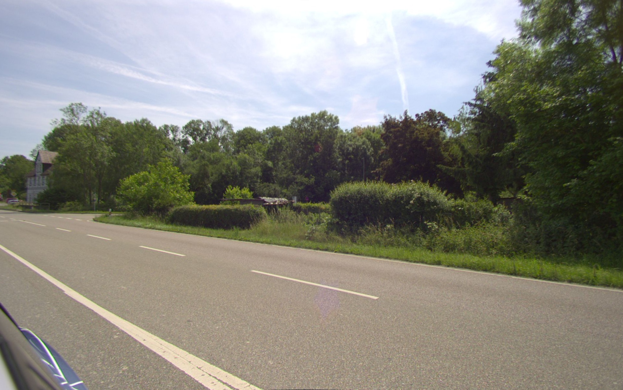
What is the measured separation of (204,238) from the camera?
14772 millimetres

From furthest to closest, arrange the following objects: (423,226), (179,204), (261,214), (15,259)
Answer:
(179,204) → (261,214) → (423,226) → (15,259)

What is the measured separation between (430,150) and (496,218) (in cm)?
2452

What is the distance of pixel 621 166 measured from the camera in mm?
7593

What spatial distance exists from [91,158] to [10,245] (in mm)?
43217

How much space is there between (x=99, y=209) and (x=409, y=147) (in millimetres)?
43985

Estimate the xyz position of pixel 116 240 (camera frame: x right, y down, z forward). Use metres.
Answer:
(-7.48, 1.78, 12.72)

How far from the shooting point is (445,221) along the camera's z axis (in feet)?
37.3

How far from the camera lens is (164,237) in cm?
1508

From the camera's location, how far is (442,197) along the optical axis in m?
11.4

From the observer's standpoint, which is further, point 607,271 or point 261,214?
point 261,214

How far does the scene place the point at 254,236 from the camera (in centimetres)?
1508

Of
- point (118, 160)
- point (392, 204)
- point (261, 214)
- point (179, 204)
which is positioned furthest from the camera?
point (118, 160)

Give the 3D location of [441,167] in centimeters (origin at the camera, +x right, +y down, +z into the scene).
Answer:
(1272, -243, 3053)

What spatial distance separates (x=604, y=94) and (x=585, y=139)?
144cm

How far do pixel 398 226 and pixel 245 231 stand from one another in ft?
27.8

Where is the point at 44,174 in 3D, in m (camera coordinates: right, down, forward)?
(-64.69, -4.78, 79.97)

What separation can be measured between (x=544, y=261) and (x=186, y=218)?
21.0 metres

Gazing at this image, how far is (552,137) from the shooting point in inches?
373

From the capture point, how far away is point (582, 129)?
8.94m

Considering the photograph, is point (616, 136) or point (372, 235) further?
point (372, 235)

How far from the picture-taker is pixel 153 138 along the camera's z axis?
53515 millimetres

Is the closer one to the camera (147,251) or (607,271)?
(607,271)
